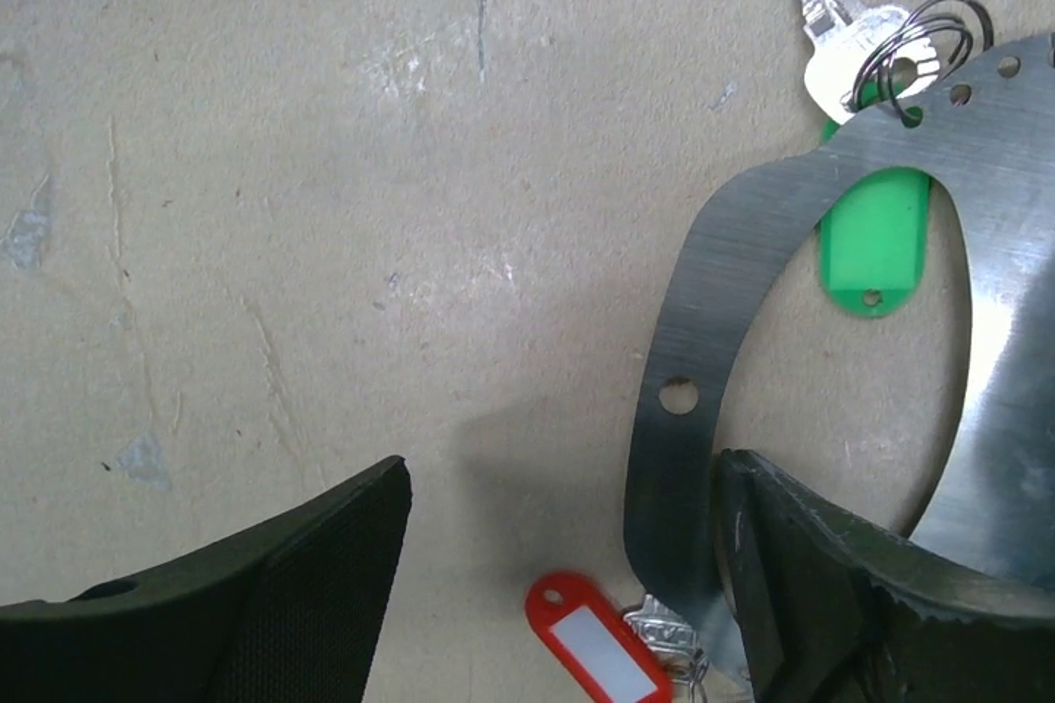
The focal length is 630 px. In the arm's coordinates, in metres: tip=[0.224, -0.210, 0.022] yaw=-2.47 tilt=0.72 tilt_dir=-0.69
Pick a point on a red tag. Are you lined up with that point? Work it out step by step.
Red tag: at (594, 643)
Spot straight below the gripper: (581, 447)
Gap right in the image ≈ 0.004 m
Gap up in the image ≈ -0.054 m
Image right, in the arm's axes = (cos(yaw), sin(yaw)) = (cos(-2.47), sin(-2.47)) = (-0.783, -0.622)
Image up, in the arm's axes = (-sin(yaw), cos(yaw)) = (0.622, -0.783)
Move = gap right · image right + gap up · image up = 0.004 · (-0.783, -0.622) + (-0.054) · (0.622, -0.783) = (-0.037, 0.040) m
Target = tip + move = (0.224, -0.210) + (-0.037, 0.040) = (0.187, -0.170) m
Length of the move = √((-0.037)² + 0.040²) = 0.054 m
Lined up (within 0.02 m)? 0.054 ≥ 0.02, so no
